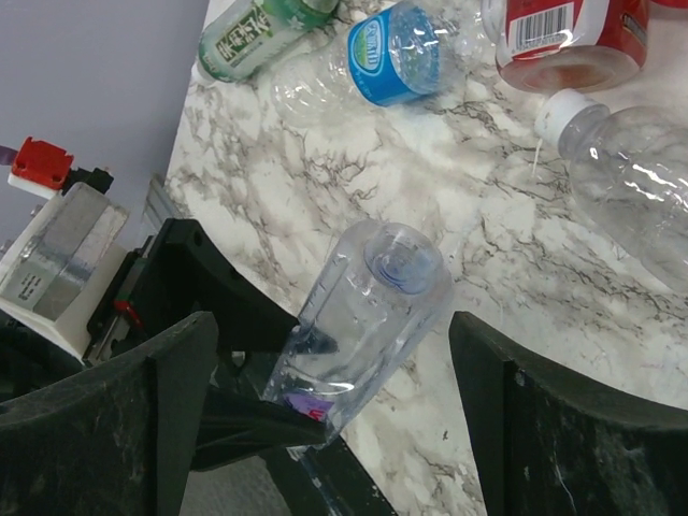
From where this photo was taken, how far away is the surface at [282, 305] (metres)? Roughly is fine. 0.51 m
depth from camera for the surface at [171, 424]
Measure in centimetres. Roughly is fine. 11 cm
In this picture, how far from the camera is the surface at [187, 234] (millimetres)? 248 mm
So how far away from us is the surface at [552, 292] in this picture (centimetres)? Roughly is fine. 29 cm
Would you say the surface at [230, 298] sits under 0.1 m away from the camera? no
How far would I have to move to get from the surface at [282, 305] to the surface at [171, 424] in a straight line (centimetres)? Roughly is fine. 40 cm
